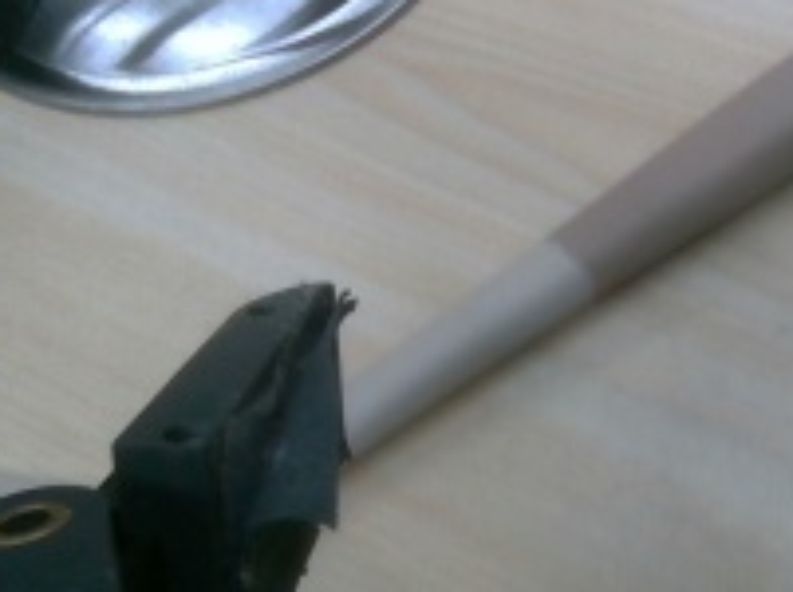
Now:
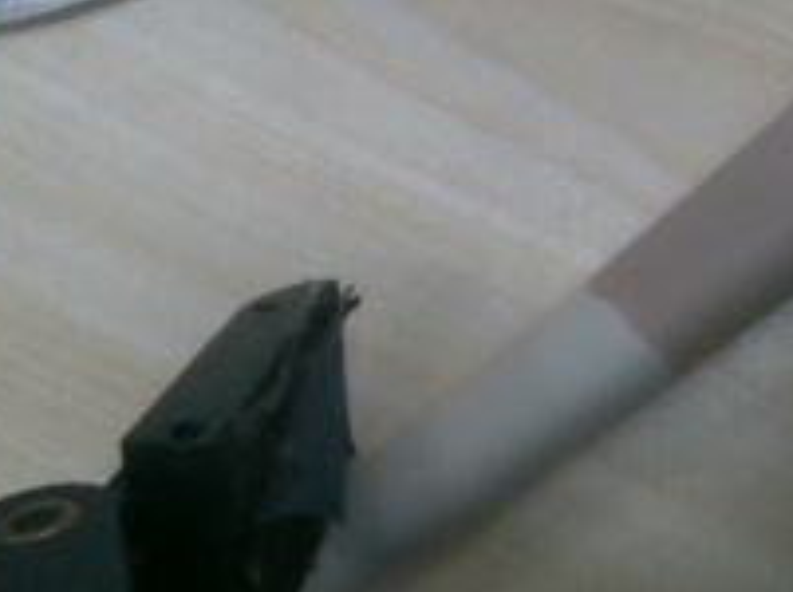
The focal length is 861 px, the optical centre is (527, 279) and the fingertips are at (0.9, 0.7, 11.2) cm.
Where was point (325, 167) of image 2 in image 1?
[389, 189]
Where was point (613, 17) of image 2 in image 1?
[570, 101]
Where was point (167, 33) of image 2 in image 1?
[295, 112]
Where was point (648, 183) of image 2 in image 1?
[583, 193]
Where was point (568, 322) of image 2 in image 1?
[533, 266]
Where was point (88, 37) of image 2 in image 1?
[246, 114]
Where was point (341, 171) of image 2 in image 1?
[399, 191]
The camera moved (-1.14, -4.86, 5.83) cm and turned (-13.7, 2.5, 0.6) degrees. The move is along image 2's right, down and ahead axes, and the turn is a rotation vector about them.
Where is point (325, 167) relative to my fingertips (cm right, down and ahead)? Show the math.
Same point in image 1: (389, 189)
Lens distortion: small
With the camera's turn undone = (389, 189) rotated by (13.7, -2.5, -0.6) degrees = (339, -29)
Disparity in y = -29 - 167 = -196 px
Pixels from centre = -29 - 279 = -308 px
Depth = (focal length · move down - pixels from centre · move ahead) / disparity = (861 · (-4.86) - (-308) · 5.83) / (-196) = (-4184.46 - (-1795.64)) / (-196) = -2388.82 / (-196) = 12.2 cm
Right of the camera = (x - centre x) · depth / focal length = (325 - 527) · 12.2 / 861 = -2.9 cm
Down from the camera = (y - centre y) · depth / focal length = (167 - 279) · 12.2 / 861 = -1.6 cm
From the fingertips = (right, down, depth) - fingertips = (-2.9, -1.6, 12.2) - (0.9, 0.7, 11.2) = (-3.8, -2.3, 1.0) cm
Between the fingers? no
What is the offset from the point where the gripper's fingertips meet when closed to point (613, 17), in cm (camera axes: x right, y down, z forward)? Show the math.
Same point in image 1: (570, 101)
Lens distortion: small
With the camera's turn undone = (570, 101) rotated by (13.7, -2.5, -0.6) degrees = (531, -129)
Disparity in y = -129 - 17 = -146 px
Pixels from centre = -129 - 279 = -408 px
Depth = (focal length · move down - pixels from centre · move ahead) / disparity = (861 · (-4.86) - (-408) · 5.83) / (-146) = (-4184.46 - (-2378.64)) / (-146) = -1805.82 / (-146) = 12.4 cm
Right of the camera = (x - centre x) · depth / focal length = (613 - 527) · 12.4 / 861 = 1.2 cm
Down from the camera = (y - centre y) · depth / focal length = (17 - 279) · 12.4 / 861 = -3.8 cm
From the fingertips = (right, down, depth) - fingertips = (1.2, -3.8, 12.4) - (0.9, 0.7, 11.2) = (0.3, -4.5, 1.2) cm
Between the fingers? no
